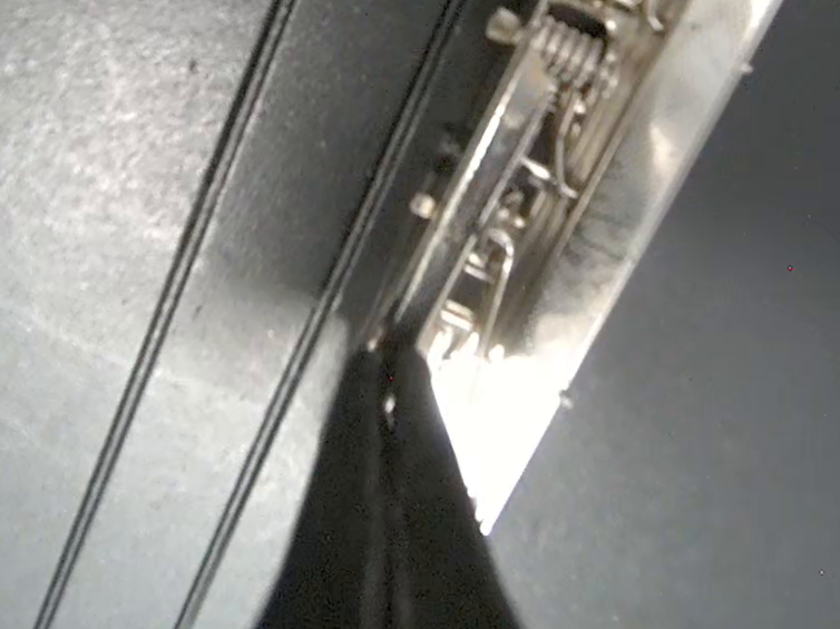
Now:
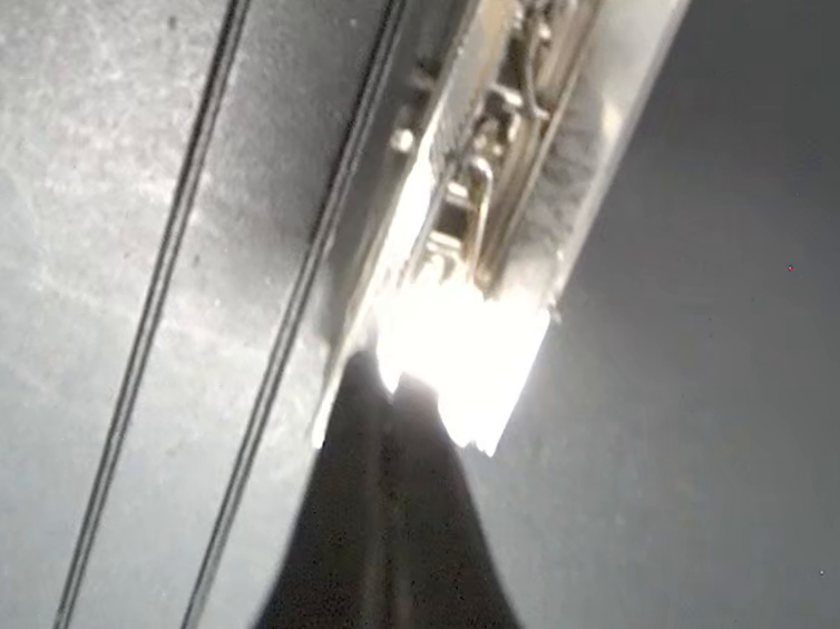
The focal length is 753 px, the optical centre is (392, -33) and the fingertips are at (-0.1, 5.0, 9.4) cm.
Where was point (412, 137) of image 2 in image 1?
[434, 205]
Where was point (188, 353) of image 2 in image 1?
[181, 404]
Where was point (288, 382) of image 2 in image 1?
[283, 440]
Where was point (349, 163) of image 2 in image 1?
[365, 221]
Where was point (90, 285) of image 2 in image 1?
[83, 329]
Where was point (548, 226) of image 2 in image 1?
[565, 308]
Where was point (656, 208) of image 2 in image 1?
[682, 294]
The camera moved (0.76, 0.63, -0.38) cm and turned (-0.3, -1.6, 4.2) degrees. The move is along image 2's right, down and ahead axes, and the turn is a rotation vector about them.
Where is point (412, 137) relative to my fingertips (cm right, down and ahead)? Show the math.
Same point in image 1: (434, 205)
Lens distortion: small
With the camera's turn undone = (434, 205) rotated by (0.3, 1.6, -4.2) degrees = (472, 197)
Shift in x = 472 - 412 = 60 px
Pixels from centre = 472 - 392 = 80 px
Depth = (focal length × move right - pixels from centre × move ahead) / shift = (753 × 0.76 - 80 × (-0.38)) / 60 = (572.28 - (-30.4)) / 60 = 602.68 / 60 = 10.0 cm
Right of the camera ≈ 0.3 cm
Down from the camera ≈ 2.1 cm
Offset = (right, down, depth) - fingertips = (0.3, 2.1, 10.0) - (-0.1, 5.0, 9.4) = (0.4, -2.9, 0.6) cm
Would closing now pinch that exact spot? no
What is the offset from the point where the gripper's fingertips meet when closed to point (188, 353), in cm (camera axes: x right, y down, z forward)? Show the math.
Same point in image 1: (181, 404)
Lens distortion: small
With the camera's turn undone = (181, 404) rotated by (0.3, 1.6, -4.2) degrees = (236, 409)
Shift in y = 409 - 353 = 56 px
Pixels from centre = 409 - (-33) = 442 px
Depth = (focal length × move down - pixels from centre × move ahead) / shift = (753 × 0.63 - 442 × (-0.38)) / 56 = (474.39 - (-167.96)) / 56 = 642.35 / 56 = 11.5 cm
Right of the camera ≈ -3.1 cm
Down from the camera ≈ 5.5 cm
Offset = (right, down, depth) - fingertips = (-3.1, 5.5, 11.5) - (-0.1, 5.0, 9.4) = (-3.0, 0.5, 2.1) cm
Would closing now pinch that exact spot? no
